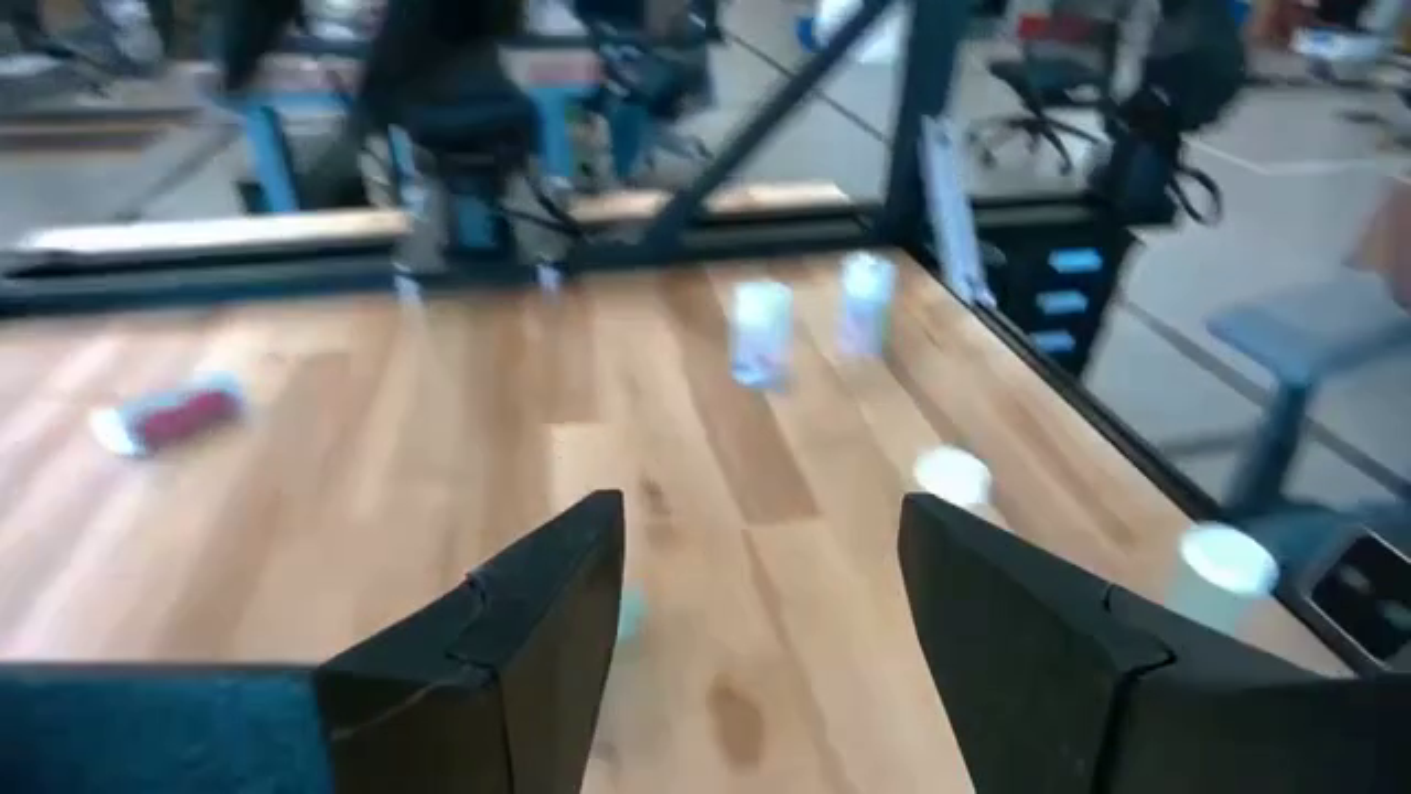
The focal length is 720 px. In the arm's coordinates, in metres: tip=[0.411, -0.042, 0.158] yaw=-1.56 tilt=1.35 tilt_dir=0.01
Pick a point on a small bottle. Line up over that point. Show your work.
Small bottle: pixel (869, 274)
Spot straight below the gripper: below the image
Offset right in the image ≈ 0.091 m
Offset up in the image ≈ 0.346 m
Image right, in the arm's axes = (cos(yaw), sin(yaw)) = (cos(-1.56), sin(-1.56)) = (0.011, -1.000)
Image up, in the arm's axes = (-sin(yaw), cos(yaw)) = (1.000, 0.011)
Move = offset right * image right + offset up * image up = 0.091 * (0.011, -1.000) + 0.346 * (1.000, 0.011) = (0.347, -0.087) m
Goal = tip + move = (0.411, -0.042) + (0.347, -0.087) = (0.758, -0.129) m
Distance to move = sqrt(0.347^2 + (-0.087)^2) = 0.358 m
Lined up before moving (within 0.02 m)? 0.358 >= 0.02, so no
